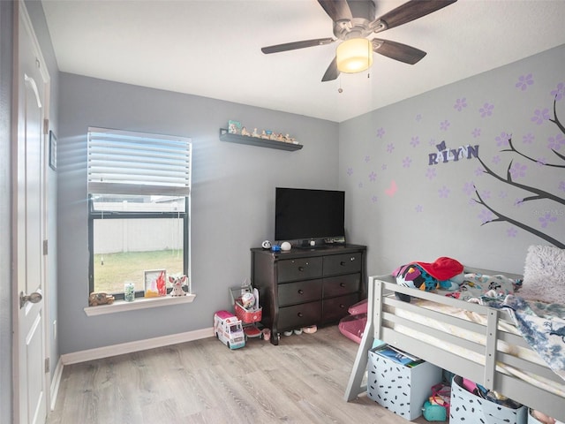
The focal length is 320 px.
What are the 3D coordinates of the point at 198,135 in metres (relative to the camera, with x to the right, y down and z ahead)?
(-0.86, -0.78, 3.26)

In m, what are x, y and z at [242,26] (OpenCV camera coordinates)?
(-0.25, -1.17, 2.02)

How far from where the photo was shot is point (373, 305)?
2.26 metres

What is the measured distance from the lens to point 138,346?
2986 millimetres

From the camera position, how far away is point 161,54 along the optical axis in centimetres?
240

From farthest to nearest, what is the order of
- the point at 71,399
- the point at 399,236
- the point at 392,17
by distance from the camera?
the point at 399,236
the point at 71,399
the point at 392,17

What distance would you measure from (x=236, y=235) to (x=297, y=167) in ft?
3.72

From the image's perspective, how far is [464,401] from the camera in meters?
1.84

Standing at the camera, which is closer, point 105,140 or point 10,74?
point 10,74

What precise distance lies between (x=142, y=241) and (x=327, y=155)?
2419 millimetres

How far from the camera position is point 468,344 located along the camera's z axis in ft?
5.70

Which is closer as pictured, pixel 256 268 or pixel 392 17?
pixel 392 17

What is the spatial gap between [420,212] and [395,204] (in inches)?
12.2

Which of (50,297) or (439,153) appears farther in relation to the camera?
(439,153)

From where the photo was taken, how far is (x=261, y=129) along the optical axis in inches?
143

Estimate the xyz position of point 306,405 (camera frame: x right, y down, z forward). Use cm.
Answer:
(17, 131, 219)

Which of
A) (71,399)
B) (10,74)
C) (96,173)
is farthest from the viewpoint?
(96,173)

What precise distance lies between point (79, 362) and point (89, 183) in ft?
5.06

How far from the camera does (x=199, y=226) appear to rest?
129 inches

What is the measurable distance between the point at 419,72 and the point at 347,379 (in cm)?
258

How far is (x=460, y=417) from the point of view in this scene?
1861 mm

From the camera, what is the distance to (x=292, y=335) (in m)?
3.36

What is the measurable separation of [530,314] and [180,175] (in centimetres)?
286
